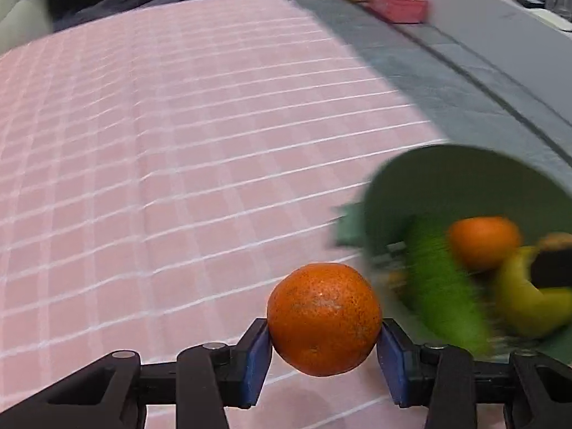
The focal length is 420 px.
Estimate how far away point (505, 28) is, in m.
1.450
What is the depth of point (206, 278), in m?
0.310
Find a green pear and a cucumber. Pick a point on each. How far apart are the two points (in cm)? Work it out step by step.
Green pear: at (531, 312), depth ≈ 25.9 cm
Cucumber: at (445, 297), depth ≈ 23.5 cm
Difference in the image plane ≈ 7.4 cm
Depth difference = 25.9 - 23.5 = 2.4 cm
Distance = √(difference in the image plane² + depth difference²) = √(7.4² + 2.4²) = 7.8 cm
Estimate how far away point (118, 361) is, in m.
0.087
